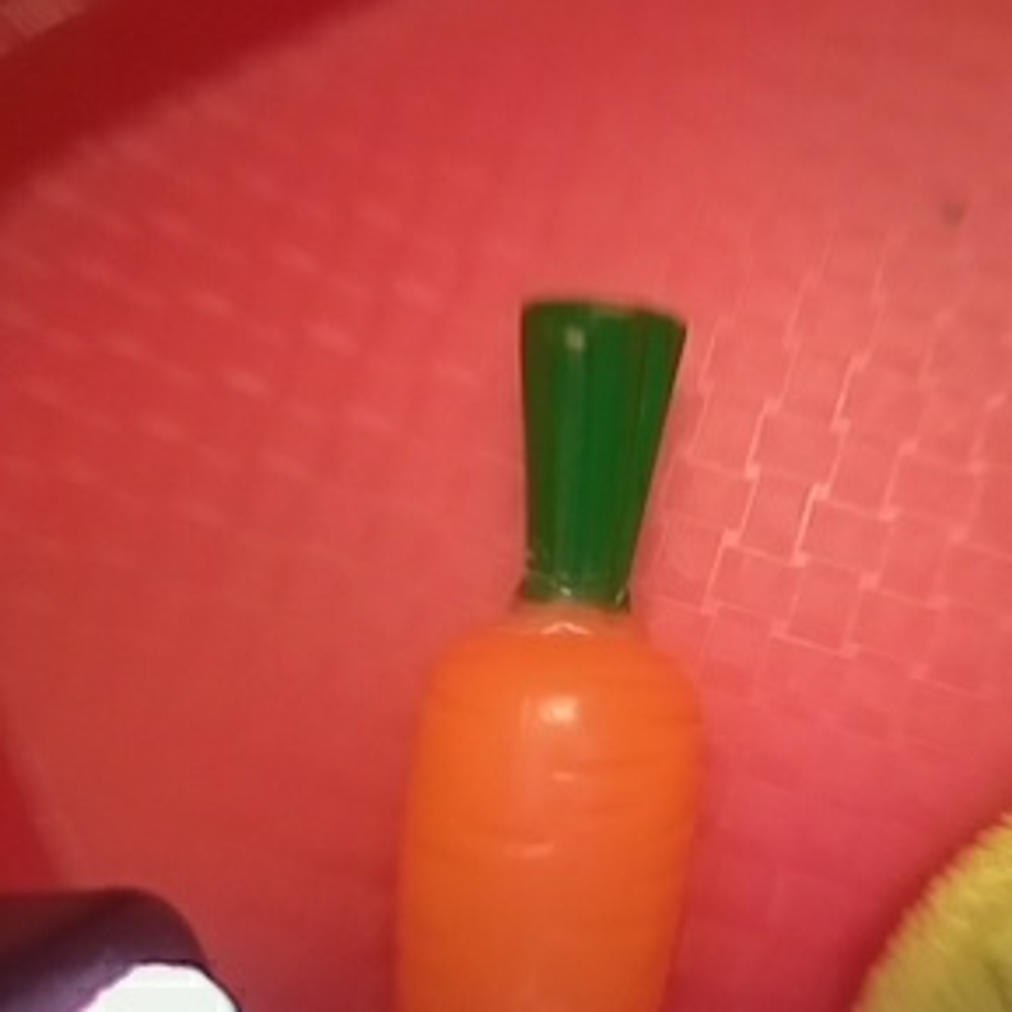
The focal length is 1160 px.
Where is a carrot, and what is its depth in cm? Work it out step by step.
Position in the image: (558, 751)
Endpoints: (409, 825), (687, 857)
Size in the image = sqrt((687 - 409)^2 + (857 - 825)^2) = 280 px
Physical size ≈ 2.7 cm
Distance = focal length * physical size / size in the image = 1160 * 2.7 / 280 = 11.2 cm
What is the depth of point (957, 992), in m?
0.106
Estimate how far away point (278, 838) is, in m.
0.132
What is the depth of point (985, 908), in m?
0.107
